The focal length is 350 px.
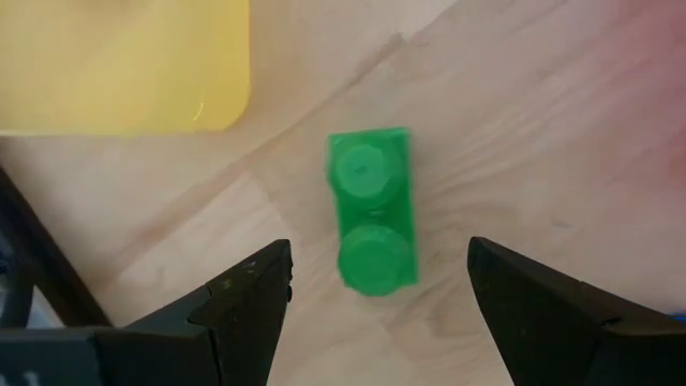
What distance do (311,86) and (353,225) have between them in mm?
67

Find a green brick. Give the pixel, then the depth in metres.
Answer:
[371, 209], 0.125 metres

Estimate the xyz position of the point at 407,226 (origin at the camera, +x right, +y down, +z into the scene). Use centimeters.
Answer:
(2.4, 1.2, 13.5)

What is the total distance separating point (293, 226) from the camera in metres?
0.162

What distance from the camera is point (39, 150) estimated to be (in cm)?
18.1

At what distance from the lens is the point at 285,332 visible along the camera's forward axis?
6.63 inches

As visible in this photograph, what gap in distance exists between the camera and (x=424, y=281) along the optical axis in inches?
6.07

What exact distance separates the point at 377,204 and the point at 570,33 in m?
0.102

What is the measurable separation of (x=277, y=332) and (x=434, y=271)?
84 mm

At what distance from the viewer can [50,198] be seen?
18.3 cm

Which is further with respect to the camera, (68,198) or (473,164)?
(68,198)

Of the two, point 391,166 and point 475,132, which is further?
point 475,132

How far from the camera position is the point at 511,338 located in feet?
0.268

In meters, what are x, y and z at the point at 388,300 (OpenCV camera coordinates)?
(0.019, 0.047, 0.158)

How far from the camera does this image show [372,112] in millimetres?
150

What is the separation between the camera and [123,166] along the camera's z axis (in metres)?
0.174

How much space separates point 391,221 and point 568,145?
0.079m

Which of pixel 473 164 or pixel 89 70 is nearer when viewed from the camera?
pixel 473 164
